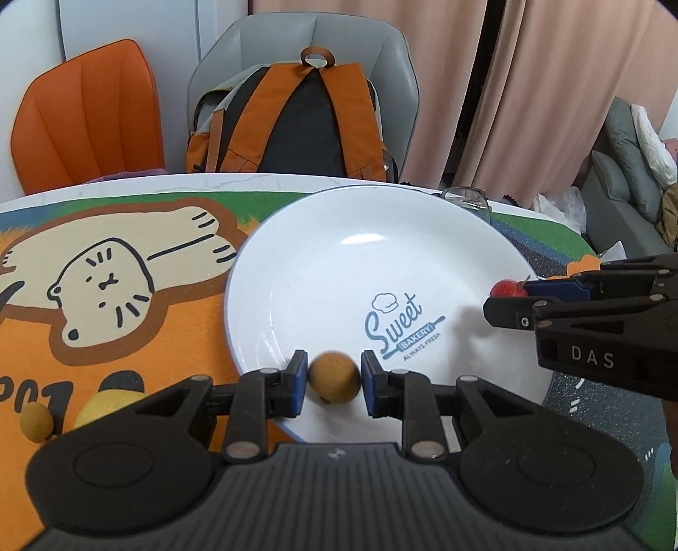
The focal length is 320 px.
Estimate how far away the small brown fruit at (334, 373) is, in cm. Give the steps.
Real size: about 2.6 cm
Endpoints: (334, 351), (334, 404)
Size in the image = 404 - 351 = 53 px
Depth = focal length * real size / size in the image = 320 * 2.6 / 53 = 15.7 cm
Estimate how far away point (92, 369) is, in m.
0.17
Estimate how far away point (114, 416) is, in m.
0.06
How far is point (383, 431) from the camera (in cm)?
15.2
